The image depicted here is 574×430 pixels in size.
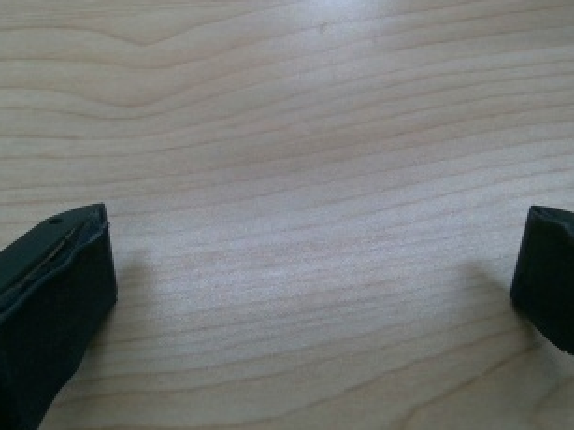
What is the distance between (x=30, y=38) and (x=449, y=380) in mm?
159

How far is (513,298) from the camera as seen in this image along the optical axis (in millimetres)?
98

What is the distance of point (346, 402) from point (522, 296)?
4.5 cm

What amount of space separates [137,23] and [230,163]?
0.064 meters

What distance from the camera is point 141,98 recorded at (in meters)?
0.121

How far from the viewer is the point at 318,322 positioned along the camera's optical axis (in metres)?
0.096

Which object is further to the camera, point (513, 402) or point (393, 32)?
point (393, 32)

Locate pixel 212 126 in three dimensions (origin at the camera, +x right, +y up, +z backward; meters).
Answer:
(-0.022, 0.026, -0.117)

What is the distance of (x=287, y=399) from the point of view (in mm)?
89

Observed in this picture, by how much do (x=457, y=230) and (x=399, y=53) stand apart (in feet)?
0.203

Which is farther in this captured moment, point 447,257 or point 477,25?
point 477,25

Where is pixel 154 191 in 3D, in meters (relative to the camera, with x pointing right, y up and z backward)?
(-0.036, 0.006, -0.108)

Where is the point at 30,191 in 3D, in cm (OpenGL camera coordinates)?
(-7.0, 0.6, -10.7)

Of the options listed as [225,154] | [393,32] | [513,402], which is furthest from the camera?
[393,32]

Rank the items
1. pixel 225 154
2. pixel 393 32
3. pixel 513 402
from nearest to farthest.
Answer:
pixel 513 402, pixel 225 154, pixel 393 32

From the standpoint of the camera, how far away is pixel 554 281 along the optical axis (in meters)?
0.075

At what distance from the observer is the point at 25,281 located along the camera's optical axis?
0.059m

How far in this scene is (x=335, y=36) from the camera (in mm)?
133

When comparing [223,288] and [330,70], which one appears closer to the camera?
[223,288]

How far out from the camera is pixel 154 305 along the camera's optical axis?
0.096 meters

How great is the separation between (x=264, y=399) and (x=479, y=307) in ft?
0.180

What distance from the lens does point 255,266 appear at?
3.96 inches

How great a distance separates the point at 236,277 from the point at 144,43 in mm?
84
